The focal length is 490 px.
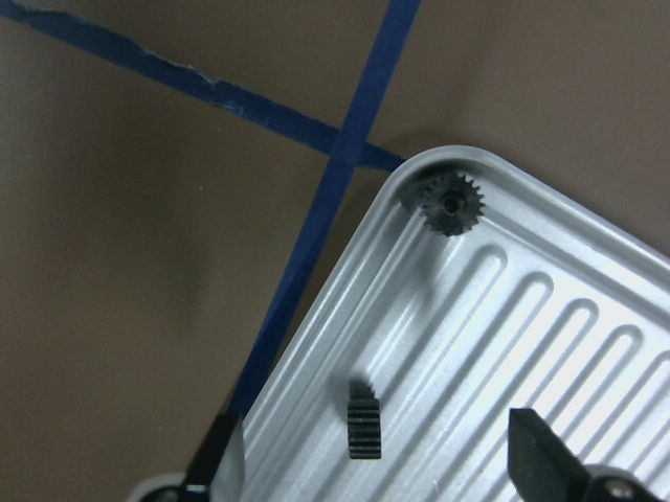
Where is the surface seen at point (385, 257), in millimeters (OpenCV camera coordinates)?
(18, 3, 183)

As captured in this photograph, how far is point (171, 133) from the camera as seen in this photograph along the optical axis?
180 mm

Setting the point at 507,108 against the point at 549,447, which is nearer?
the point at 549,447

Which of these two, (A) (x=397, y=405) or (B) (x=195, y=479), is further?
(A) (x=397, y=405)

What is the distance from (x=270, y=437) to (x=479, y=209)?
0.124m

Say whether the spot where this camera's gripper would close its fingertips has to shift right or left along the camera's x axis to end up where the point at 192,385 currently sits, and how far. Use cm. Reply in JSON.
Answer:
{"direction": "left", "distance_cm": 7.2}

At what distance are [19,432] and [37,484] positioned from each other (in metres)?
0.026

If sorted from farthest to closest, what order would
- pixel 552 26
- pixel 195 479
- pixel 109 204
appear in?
pixel 109 204, pixel 552 26, pixel 195 479

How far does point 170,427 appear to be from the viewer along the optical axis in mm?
205

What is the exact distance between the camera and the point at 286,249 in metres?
0.187

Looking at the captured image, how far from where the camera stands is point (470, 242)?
0.181 metres

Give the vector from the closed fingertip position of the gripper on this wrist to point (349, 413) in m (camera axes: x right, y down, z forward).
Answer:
(-0.007, 0.004, 0.024)

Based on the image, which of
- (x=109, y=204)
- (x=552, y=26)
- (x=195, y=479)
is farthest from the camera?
(x=109, y=204)

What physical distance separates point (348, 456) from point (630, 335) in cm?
12.1

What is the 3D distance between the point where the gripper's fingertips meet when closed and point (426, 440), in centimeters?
5.0

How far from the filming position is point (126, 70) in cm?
17.7

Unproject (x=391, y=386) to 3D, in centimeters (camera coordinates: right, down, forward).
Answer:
(2.1, 5.4, 19.5)

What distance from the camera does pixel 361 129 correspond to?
0.177 metres

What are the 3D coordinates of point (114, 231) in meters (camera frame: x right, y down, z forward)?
(-0.086, -0.008, 0.189)

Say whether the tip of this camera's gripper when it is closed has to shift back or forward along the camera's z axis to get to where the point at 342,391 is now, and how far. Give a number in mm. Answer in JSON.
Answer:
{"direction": "forward", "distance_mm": 36}

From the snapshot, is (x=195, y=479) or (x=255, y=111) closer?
(x=195, y=479)

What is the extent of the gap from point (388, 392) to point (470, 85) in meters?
0.121

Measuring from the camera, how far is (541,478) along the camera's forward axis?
113mm

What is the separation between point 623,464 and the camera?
19.6 centimetres

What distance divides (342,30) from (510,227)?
0.092 meters

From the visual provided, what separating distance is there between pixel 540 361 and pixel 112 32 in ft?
0.660

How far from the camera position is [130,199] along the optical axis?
186 mm
